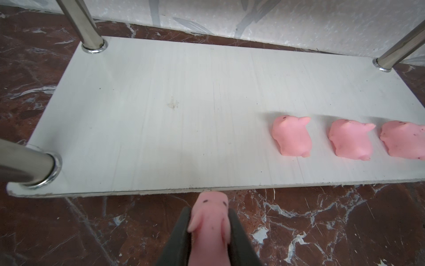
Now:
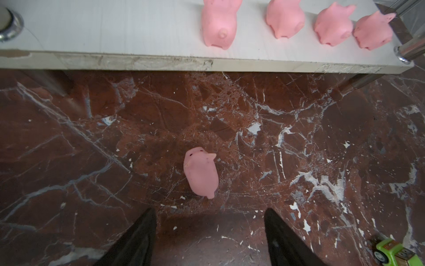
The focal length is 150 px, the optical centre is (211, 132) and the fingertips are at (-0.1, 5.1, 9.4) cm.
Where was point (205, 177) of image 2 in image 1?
out of view
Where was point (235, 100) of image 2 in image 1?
[241, 198]
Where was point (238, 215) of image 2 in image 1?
out of view
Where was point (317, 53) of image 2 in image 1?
[331, 169]
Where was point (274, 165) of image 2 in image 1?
out of view
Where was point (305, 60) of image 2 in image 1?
[316, 181]
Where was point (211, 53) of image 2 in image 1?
[211, 183]
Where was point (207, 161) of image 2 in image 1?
out of view
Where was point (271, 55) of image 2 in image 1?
[274, 177]
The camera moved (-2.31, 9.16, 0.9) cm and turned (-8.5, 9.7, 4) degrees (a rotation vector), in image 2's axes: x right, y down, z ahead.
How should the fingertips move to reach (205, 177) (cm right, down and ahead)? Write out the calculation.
Match in image 1: out of view, so can't triangulate
Depth by eye ≈ 14.2 cm
Right of the camera ≈ -0.6 cm
Down from the camera ≈ 4.0 cm
From the fingertips = (right, down, depth) − fingertips = (-0.6, 4.0, 14.2) − (-0.1, 5.1, 9.4) = (-0.5, -1.1, 4.8) cm
If I closed now, would that point be between the fingertips? no
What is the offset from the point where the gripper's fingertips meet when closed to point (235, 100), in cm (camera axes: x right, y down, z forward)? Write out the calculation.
Match in image 1: (241, 198)
Lens distortion: small, but non-square pixels can throw off triangulation
Depth by eye ≈ 20.8 cm
Right of the camera ≈ 3.3 cm
Down from the camera ≈ -4.1 cm
From the fingertips = (right, down, depth) − fingertips = (3.3, -4.1, 20.8) − (-0.1, 5.1, 9.4) = (3.4, -9.2, 11.4) cm
If I closed now, would that point be between the fingertips? no
